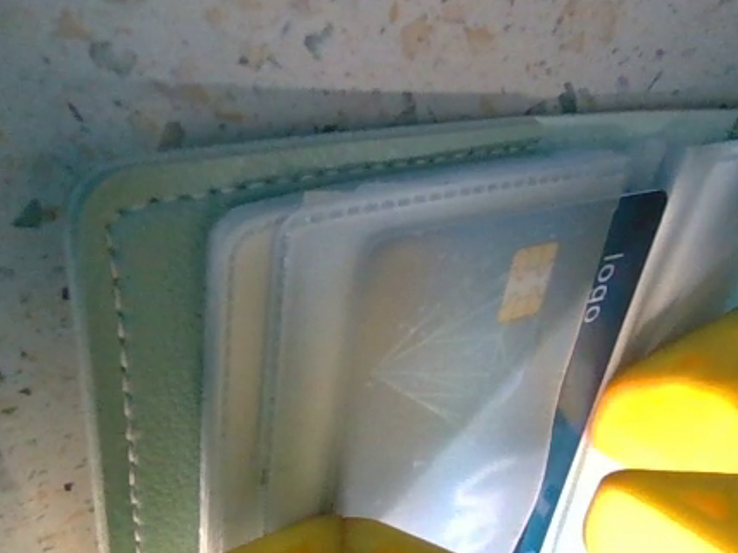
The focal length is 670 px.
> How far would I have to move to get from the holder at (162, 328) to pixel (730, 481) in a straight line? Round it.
8 centimetres
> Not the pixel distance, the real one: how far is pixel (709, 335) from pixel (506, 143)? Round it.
6 centimetres
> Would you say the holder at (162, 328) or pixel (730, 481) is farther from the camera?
Pixel (730, 481)
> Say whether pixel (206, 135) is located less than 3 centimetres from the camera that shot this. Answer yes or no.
No
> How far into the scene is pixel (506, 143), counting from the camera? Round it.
9 centimetres
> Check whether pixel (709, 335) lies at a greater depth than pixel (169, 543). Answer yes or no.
Yes
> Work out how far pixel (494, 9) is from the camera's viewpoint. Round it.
8 centimetres
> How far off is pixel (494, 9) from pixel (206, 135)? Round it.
4 centimetres
